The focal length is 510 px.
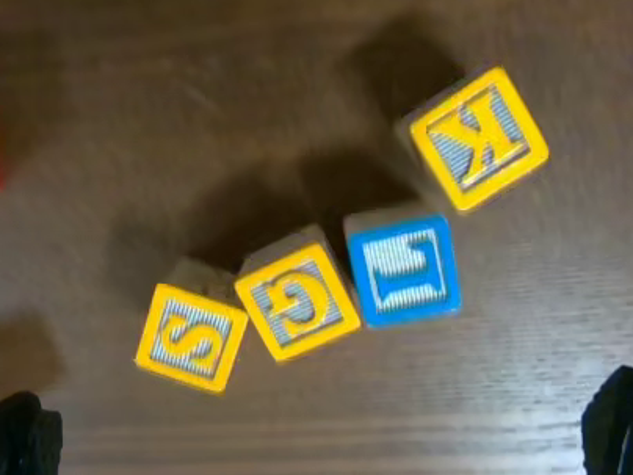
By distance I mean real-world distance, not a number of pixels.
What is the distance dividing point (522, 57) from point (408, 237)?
7.4 cm

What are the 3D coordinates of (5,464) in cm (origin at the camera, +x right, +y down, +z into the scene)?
(-4.8, 3.5, 7.6)

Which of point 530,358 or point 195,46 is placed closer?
point 195,46

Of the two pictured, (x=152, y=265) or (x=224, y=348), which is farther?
(x=152, y=265)

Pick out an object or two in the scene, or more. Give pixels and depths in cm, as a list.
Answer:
- blue cube [403, 271]: 15.5 cm

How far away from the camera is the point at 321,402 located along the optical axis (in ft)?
0.653

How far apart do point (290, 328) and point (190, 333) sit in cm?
3.2

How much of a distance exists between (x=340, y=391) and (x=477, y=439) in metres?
0.058

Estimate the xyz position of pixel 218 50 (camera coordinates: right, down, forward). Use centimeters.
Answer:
(-3.3, -6.2, 16.9)

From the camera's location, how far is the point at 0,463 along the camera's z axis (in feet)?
0.244

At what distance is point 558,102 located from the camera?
6.83 inches

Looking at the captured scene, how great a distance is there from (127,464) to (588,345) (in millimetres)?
188

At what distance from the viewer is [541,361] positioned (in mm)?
195

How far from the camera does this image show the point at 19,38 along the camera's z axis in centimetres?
16.8

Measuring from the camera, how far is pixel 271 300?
157 mm

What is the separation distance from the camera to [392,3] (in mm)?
166

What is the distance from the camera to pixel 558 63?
171mm
